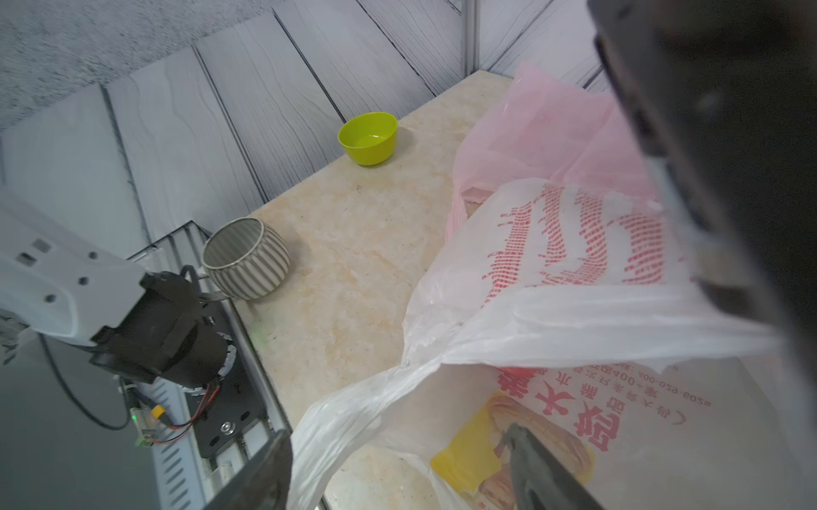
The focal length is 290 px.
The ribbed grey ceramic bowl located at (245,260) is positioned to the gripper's left.
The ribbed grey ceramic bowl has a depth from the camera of 0.351 m.
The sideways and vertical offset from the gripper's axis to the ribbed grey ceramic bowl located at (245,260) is 0.197 m left and 0.060 m down.
